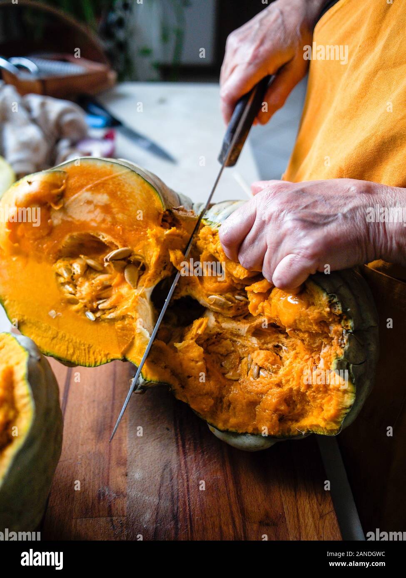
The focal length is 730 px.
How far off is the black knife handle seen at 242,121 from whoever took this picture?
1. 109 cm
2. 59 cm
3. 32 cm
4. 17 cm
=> 2. 59 cm
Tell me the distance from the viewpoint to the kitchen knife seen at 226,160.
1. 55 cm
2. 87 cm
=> 1. 55 cm
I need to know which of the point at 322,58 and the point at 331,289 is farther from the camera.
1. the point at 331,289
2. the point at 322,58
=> 2. the point at 322,58
